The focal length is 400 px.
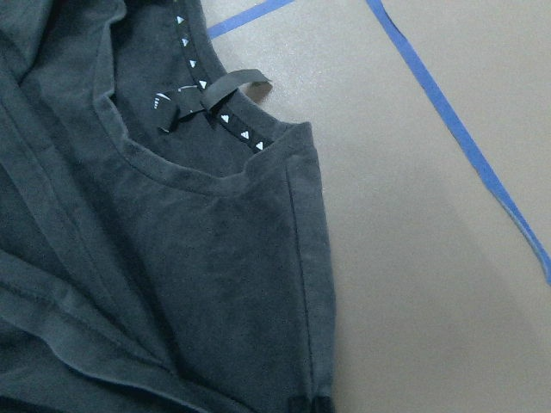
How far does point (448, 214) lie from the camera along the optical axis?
10.04 inches

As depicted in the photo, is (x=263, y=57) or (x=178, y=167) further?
(x=263, y=57)

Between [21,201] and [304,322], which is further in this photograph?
[21,201]

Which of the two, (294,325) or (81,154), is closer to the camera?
(294,325)

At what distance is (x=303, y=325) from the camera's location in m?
0.207

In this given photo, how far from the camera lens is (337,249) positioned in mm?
255

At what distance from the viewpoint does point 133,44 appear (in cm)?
29.6

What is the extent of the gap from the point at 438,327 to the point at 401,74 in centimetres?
17.2

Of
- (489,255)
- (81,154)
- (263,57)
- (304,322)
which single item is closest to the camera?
(304,322)

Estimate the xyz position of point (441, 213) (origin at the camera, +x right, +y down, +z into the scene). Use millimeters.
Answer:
(106, 6, 256)

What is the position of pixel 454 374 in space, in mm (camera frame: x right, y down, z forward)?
(104, 99, 232)

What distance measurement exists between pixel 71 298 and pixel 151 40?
0.626ft

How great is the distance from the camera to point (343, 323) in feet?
0.800

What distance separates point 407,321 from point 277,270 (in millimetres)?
88

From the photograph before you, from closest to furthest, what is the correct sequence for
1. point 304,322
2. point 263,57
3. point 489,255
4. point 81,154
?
point 304,322, point 489,255, point 81,154, point 263,57

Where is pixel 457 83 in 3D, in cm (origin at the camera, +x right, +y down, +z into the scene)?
(12.6, -8.4, 27.7)

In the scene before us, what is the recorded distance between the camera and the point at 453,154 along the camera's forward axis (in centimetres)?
26.5

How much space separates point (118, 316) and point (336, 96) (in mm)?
201

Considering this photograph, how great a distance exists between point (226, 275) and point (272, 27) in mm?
188

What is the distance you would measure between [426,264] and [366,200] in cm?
5.4

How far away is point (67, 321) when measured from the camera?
0.230 meters

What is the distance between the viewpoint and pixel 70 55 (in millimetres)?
294

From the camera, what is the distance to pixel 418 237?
25.3 cm
